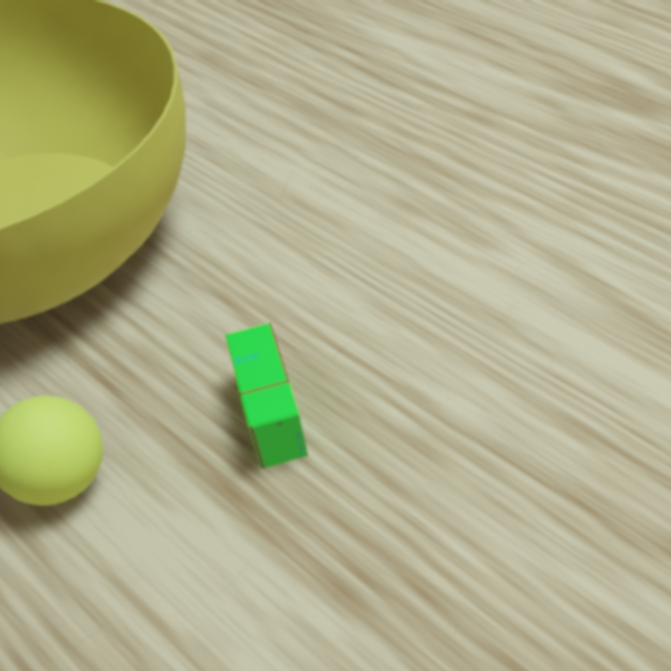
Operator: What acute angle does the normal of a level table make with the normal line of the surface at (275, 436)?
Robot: 90 deg
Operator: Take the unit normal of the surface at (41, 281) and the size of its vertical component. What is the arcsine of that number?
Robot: 18 deg
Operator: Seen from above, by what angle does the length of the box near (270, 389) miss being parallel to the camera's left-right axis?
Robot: 75 deg
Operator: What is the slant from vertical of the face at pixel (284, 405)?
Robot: 89 deg
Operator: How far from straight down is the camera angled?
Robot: 44 deg
